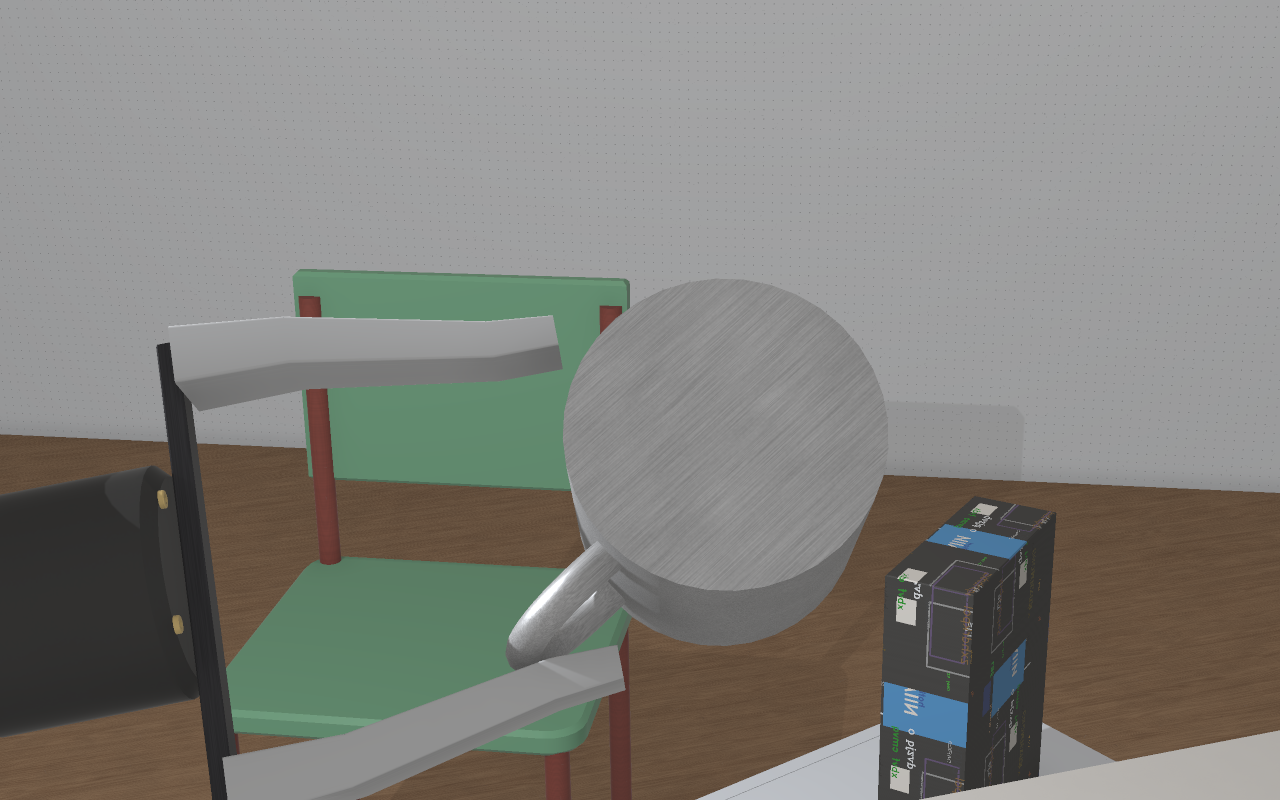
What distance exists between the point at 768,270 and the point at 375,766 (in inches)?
130.35

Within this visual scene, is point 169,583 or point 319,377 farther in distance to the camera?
point 319,377

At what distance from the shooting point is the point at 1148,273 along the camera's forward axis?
142.43 inches

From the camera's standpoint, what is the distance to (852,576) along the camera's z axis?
3.38 meters

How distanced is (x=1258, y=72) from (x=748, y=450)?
3.27 m

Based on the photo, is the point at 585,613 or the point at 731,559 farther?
the point at 585,613

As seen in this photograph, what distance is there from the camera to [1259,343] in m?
3.63

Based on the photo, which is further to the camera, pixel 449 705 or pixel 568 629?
pixel 568 629

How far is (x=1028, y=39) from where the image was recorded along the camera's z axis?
137.96 inches

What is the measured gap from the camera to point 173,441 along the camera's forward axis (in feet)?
1.65

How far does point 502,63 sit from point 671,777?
1608 mm

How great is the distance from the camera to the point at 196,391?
1.666 feet

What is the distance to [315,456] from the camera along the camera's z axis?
231.6 centimetres

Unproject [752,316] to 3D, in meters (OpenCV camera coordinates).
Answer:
(0.029, -0.022, 0.474)

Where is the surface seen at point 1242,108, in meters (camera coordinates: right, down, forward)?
(1.154, -0.559, 3.483)

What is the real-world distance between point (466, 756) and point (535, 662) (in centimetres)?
237.0

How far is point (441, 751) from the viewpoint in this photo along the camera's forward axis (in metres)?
0.47

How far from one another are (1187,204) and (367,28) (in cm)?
167.7

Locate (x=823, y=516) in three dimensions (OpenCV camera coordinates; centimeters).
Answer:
(4.6, 2.9, 45.7)

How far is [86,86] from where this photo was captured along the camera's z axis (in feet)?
12.62

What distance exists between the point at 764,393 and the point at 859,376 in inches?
0.98
